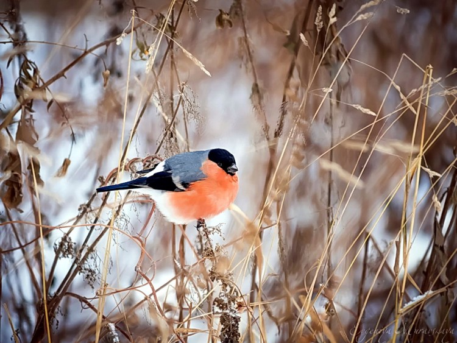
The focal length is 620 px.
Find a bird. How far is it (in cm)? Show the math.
Location: (187, 184)
Edge pixels: (97, 192), (237, 180)
Size in pixels = sqrt((237 - 97)^2 + (192 - 180)^2) = 141 px
Physical size: about 14.2 cm
Distance = focal length * physical size / size in pixels = 620 * 14.2 / 141 = 62.4 cm
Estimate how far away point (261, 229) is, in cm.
65.8
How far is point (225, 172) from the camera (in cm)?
62.8
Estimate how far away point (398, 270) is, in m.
0.678
